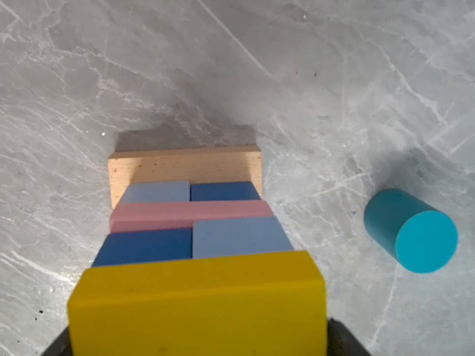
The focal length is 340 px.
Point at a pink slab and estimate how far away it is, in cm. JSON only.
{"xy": [187, 213], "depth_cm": 12.6}
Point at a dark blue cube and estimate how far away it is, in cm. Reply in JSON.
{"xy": [223, 193], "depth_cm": 15.0}
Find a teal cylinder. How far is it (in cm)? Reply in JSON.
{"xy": [412, 232], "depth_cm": 15.7}
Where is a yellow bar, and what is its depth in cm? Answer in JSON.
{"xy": [192, 297], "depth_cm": 7.8}
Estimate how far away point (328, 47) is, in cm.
17.0
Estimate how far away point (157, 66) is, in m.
0.17
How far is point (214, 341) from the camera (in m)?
0.08
